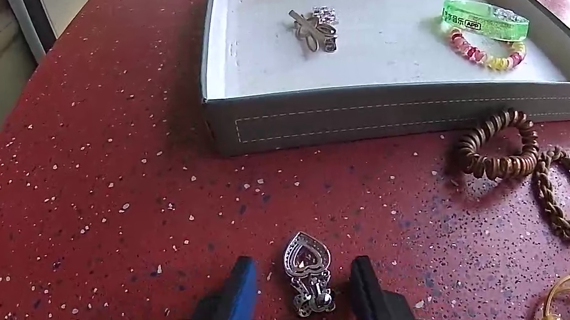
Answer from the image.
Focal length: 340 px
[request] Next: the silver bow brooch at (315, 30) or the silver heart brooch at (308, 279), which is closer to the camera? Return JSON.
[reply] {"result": "silver heart brooch"}
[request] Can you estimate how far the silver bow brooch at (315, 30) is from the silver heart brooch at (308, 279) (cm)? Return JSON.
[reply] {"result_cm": 17}
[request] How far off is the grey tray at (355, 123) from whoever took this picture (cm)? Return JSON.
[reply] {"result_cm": 16}
